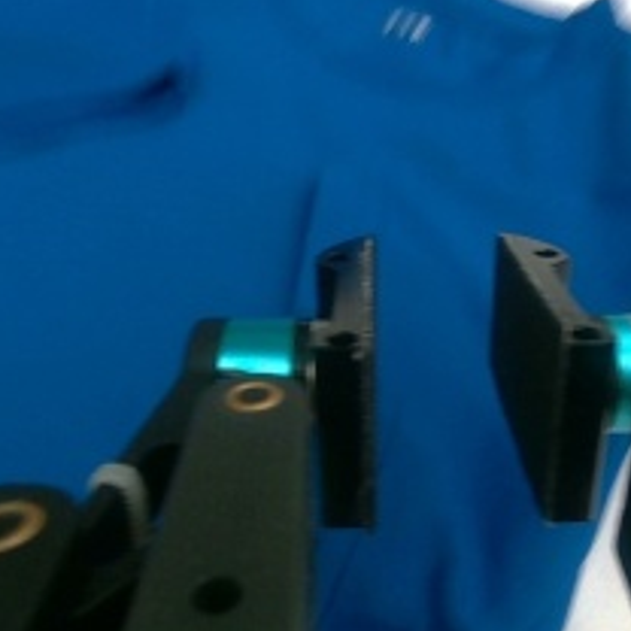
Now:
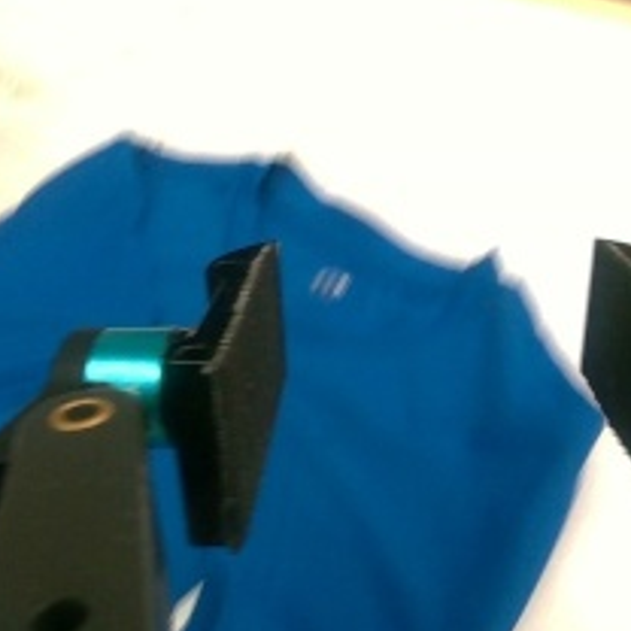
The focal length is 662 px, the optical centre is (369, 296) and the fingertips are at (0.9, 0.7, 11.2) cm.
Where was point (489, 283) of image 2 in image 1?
[608, 26]
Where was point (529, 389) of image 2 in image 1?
out of view
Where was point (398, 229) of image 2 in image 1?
out of view
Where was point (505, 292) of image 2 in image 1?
[627, 37]
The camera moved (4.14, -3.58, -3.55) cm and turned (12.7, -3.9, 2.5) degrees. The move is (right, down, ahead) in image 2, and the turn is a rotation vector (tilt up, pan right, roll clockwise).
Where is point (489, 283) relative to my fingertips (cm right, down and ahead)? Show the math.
Match in image 1: (608, 26)
Lens distortion: small
With the camera's turn undone = (608, 26) rotated by (-12.7, 3.9, -2.5) degrees = (635, 170)
Disparity in x = 635 - 489 = 146 px
Pixels from centre = 635 - 369 = 266 px
Depth = (focal length × move right - pixels from centre × move ahead) / disparity = (662 × 4.14 - 266 × (-3.55)) / 146 = (2740.68 - (-944.3)) / 146 = 3684.98 / 146 = 25.2 cm
Right of the camera = (x - centre x) × depth / focal length = (489 - 369) × 25.2 / 662 = 4.6 cm
Down from the camera = (y - centre y) × depth / focal length = (283 - 296) × 25.2 / 662 = -0.5 cm
From the fingertips = (right, down, depth) - fingertips = (4.6, -0.5, 25.2) - (0.9, 0.7, 11.2) = (3.7, -1.2, 14.0) cm
Between the fingers? no
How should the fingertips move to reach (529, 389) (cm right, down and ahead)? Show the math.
Match in image 1: out of view, so can't triangulate
Estimated depth ≈ 22.3 cm
Right of the camera = (x - centre x) × depth / focal length = (529 - 369) × 22.3 / 662 = 5.4 cm
Down from the camera = (y - centre y) × depth / focal length = (389 - 296) × 22.3 / 662 = 3.1 cm
From the fingertips = (right, down, depth) - fingertips = (5.4, 3.1, 22.3) - (0.9, 0.7, 11.2) = (4.5, 2.4, 11.1) cm
Between the fingers? no
